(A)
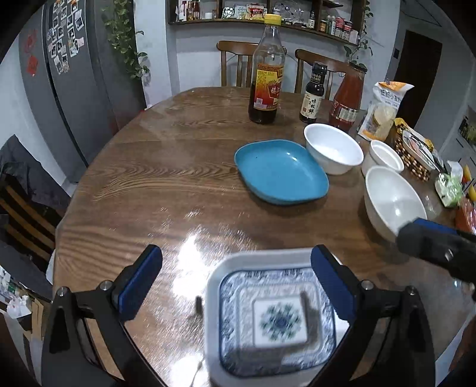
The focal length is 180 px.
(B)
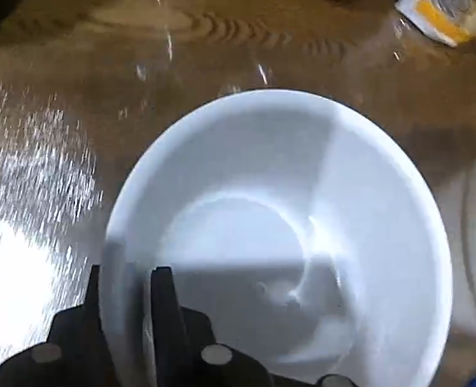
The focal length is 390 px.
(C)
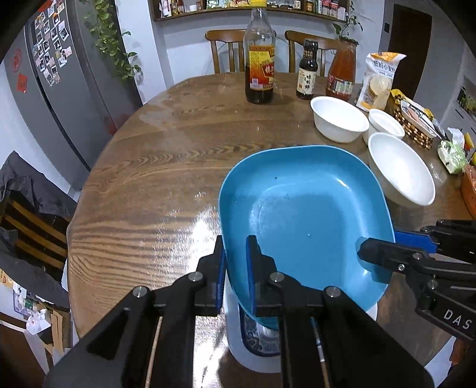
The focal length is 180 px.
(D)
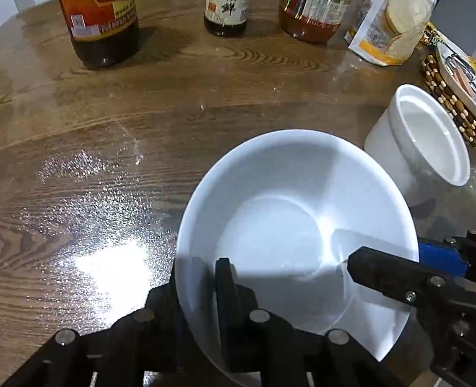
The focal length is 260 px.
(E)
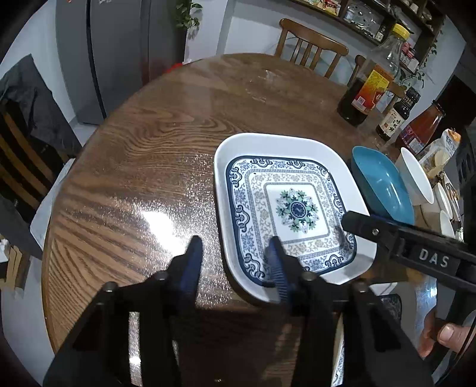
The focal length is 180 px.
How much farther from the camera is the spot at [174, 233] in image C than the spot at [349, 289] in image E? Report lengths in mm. 138mm
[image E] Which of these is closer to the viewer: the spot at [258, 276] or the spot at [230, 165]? The spot at [258, 276]
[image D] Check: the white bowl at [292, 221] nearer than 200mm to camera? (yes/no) Yes
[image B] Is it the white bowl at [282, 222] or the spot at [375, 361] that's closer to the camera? The spot at [375, 361]
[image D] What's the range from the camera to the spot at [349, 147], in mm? 121mm
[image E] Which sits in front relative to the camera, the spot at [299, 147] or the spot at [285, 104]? The spot at [299, 147]
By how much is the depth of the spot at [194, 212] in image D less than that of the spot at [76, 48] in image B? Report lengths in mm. 58mm
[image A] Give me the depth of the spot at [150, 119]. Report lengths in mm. 395mm
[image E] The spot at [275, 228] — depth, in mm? 143mm
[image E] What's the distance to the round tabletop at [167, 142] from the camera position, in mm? 168mm
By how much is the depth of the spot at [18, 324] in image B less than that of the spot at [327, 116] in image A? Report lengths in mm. 332mm
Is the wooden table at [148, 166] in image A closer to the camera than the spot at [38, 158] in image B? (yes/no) No
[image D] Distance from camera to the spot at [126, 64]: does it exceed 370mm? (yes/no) No
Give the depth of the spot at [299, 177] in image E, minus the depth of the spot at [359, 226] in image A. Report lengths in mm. -52mm
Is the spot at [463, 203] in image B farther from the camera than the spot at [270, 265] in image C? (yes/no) Yes
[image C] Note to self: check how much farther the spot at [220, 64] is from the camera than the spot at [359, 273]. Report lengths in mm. 929mm
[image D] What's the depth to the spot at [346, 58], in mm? 257mm
